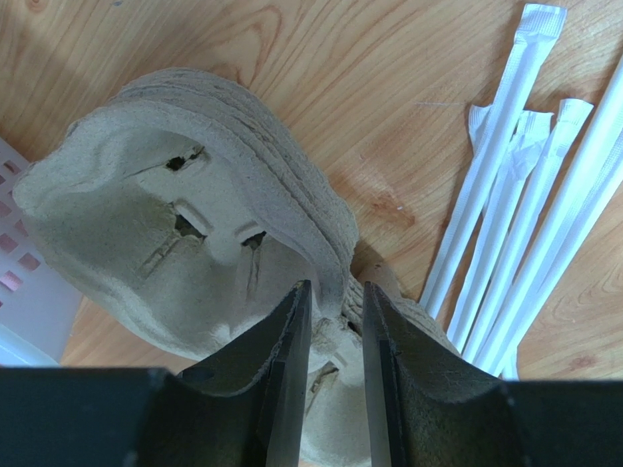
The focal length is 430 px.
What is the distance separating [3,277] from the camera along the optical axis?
0.16 meters

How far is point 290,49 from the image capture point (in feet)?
0.58

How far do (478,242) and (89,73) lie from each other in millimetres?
196

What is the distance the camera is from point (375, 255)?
9.14 inches

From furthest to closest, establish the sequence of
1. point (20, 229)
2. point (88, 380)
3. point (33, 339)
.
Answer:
point (20, 229) → point (33, 339) → point (88, 380)

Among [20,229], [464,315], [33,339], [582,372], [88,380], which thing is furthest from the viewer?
[582,372]

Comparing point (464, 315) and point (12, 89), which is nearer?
point (12, 89)

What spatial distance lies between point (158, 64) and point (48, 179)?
0.253ft

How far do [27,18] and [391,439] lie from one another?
0.21 m

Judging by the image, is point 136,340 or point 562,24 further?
point 136,340

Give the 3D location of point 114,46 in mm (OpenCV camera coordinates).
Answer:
(-82, -78, 186)

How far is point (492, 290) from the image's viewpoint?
0.741 ft

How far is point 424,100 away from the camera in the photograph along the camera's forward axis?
18.3 cm

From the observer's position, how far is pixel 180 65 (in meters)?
0.19

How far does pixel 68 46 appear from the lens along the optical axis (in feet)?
0.62

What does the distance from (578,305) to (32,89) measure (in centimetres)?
29.9

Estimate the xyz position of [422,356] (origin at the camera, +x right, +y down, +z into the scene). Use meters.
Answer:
(0.022, 0.024, 0.083)

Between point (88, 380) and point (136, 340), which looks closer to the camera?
point (88, 380)

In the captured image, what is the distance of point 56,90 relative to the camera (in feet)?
0.66

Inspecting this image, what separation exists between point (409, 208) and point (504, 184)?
0.152 ft

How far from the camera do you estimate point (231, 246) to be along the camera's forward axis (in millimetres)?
189

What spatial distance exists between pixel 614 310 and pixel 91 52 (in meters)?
0.30

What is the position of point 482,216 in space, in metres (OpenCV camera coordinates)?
(0.083, -0.008, 0.204)
